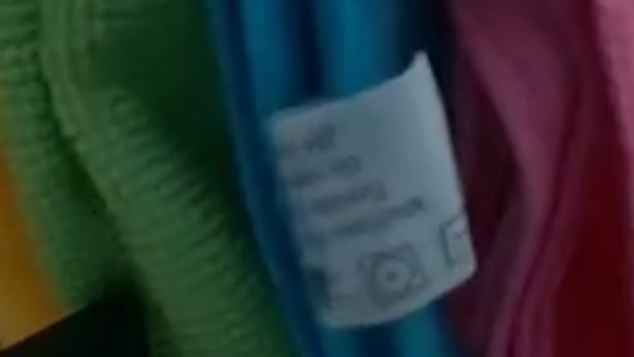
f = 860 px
What is the 3D position of the small white tag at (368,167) relative to the camera, given as x, y, z in cm with axes x right, y down, z forward?
=> [0.2, -0.2, 8.9]
